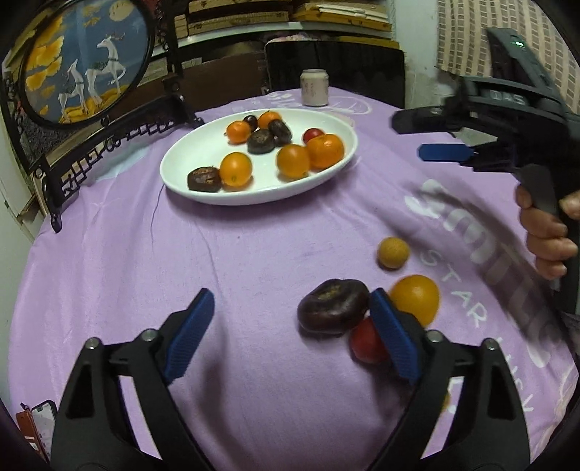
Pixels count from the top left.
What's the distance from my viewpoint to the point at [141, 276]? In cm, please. 16.5
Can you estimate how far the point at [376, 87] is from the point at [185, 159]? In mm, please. 1352
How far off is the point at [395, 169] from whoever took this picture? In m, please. 0.253
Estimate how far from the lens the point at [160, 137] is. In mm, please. 427
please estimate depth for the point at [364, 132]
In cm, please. 33.3
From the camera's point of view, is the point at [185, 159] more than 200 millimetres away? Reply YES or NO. YES.
